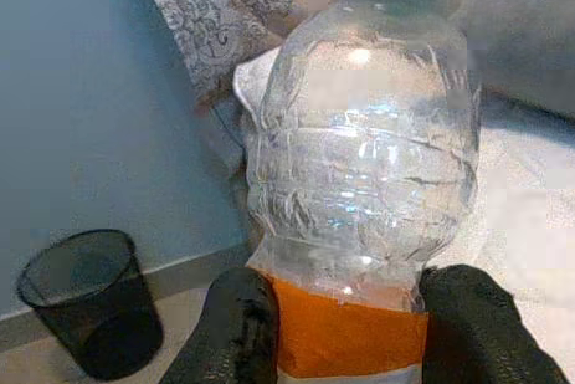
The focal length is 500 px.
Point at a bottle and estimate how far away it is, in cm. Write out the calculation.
Location: (362, 167)
Edge pixels: (257, 247), (441, 247)
Apparent span = 441 - 257 = 184 px
Actual span ≈ 3.4 cm
Distance = focal length * actual span / apparent span = 500 * 3.4 / 184 = 9.2 cm
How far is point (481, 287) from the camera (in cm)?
8.6
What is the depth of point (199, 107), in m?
0.852
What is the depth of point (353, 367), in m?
0.085
